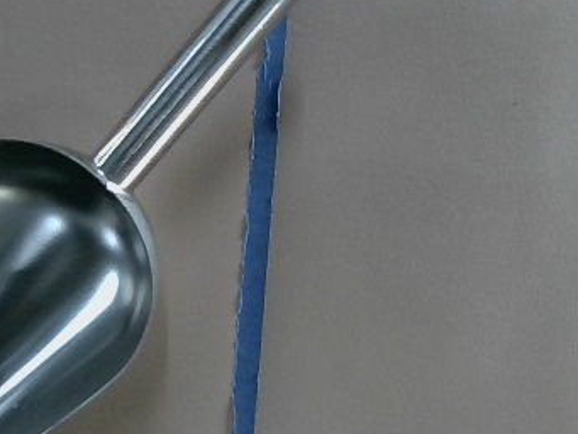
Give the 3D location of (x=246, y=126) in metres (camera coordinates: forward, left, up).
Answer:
(0.312, 0.017, 0.036)

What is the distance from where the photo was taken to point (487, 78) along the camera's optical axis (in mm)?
315

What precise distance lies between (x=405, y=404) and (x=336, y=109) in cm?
12.1

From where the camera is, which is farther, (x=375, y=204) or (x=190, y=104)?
(x=375, y=204)

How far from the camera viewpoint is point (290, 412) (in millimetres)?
312

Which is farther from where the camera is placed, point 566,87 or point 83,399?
point 566,87

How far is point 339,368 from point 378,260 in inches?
1.82

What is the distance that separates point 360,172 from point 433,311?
0.062 m

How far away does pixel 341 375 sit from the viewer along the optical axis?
312mm

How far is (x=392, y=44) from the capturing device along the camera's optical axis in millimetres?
314

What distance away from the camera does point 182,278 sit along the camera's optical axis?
311mm

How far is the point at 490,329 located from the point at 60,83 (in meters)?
0.197

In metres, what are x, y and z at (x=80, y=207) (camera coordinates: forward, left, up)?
(0.272, 0.073, 0.003)

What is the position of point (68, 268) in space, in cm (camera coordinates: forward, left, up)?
(27.7, 7.9, -1.8)

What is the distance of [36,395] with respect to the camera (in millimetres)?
282

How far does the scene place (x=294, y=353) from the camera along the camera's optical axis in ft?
1.023

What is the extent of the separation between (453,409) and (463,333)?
31 millimetres

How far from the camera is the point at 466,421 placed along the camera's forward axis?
31.4 cm

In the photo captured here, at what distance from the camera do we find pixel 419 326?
1.029ft

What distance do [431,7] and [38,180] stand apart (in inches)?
6.46
